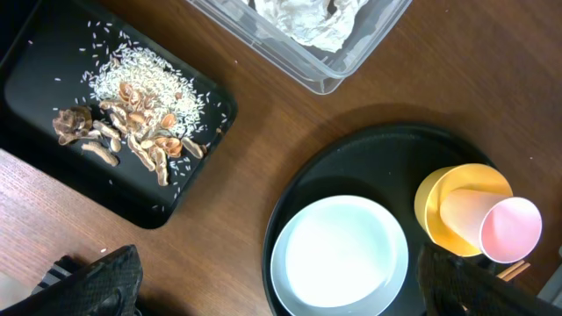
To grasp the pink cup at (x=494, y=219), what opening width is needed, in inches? 2.7 inches
